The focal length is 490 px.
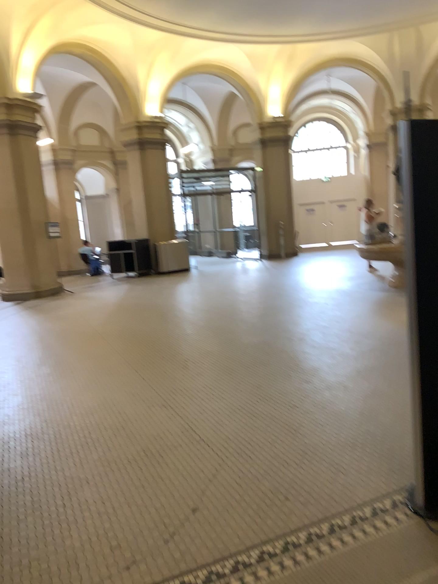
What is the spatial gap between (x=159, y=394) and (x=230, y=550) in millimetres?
2172

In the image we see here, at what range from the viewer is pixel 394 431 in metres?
3.21

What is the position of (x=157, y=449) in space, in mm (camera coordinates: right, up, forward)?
(-414, -1054, 3221)

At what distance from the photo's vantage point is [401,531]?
7.26 feet

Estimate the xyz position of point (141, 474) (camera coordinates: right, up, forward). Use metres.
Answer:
(-0.47, -1.10, 2.91)

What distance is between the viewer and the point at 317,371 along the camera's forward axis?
452 cm

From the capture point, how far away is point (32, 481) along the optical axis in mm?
2939

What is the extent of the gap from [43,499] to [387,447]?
205 cm

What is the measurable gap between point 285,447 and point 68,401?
2092 millimetres

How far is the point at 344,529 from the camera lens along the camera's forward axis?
226 centimetres

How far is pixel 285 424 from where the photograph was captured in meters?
3.46

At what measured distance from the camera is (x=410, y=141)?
6.86 ft

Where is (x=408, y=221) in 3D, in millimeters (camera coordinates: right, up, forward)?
(820, 300, 2117)

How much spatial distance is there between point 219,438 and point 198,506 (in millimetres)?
808

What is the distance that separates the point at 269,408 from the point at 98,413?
1386 mm

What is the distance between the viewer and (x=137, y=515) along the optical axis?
2498mm

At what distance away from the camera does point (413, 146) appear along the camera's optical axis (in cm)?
209
